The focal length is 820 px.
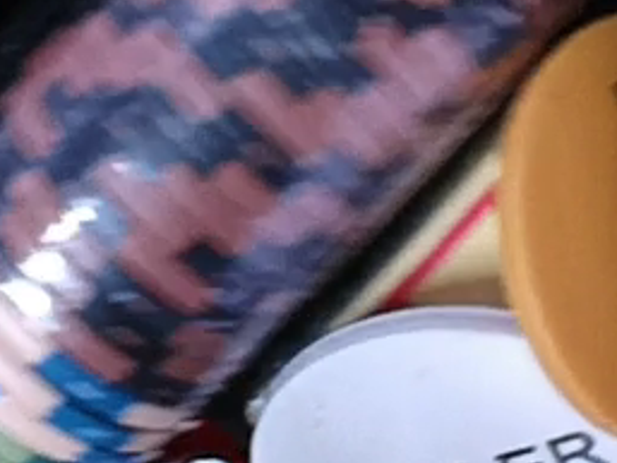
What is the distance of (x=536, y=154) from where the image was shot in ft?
0.247

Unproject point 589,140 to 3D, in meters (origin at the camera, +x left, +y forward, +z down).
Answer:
(-0.027, 0.076, -0.009)

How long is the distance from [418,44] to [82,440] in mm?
49

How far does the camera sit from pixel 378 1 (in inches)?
2.59

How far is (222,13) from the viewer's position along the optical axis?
66mm

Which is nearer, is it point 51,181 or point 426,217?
point 51,181

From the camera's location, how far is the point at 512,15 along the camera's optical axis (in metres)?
0.071

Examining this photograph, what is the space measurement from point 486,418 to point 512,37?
41mm

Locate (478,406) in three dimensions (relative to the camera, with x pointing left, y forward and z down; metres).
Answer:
(-0.018, 0.087, 0.019)

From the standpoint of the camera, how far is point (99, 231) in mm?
69

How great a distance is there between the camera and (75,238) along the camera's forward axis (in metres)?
0.069

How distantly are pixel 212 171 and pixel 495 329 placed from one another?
3.5 cm

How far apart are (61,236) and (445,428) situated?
0.046m

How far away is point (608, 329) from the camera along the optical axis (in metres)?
0.077

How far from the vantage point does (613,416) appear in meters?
0.077

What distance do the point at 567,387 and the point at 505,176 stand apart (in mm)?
22

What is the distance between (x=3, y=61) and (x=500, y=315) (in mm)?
59

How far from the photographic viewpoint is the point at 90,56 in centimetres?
7.0

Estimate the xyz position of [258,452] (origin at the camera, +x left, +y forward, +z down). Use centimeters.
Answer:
(0.6, 9.4, 2.6)
